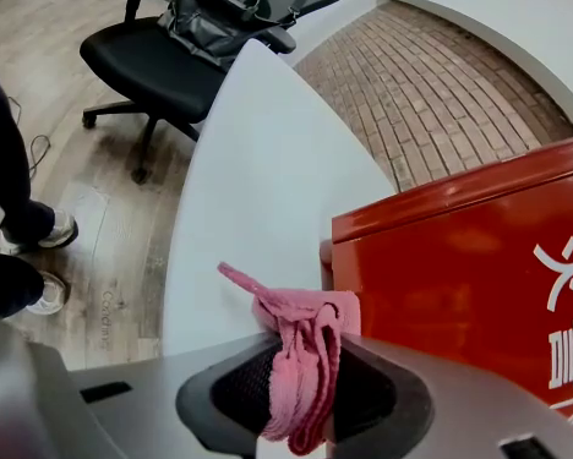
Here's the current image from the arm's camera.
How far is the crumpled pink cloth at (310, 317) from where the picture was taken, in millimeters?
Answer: 83 millimeters
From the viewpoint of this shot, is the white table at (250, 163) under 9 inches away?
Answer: yes
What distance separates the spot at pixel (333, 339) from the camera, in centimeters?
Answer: 7.9 centimeters
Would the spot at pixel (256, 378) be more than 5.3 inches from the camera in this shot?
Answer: no
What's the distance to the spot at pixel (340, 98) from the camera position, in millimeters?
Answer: 966 millimeters
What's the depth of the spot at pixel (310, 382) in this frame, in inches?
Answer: 2.8 inches
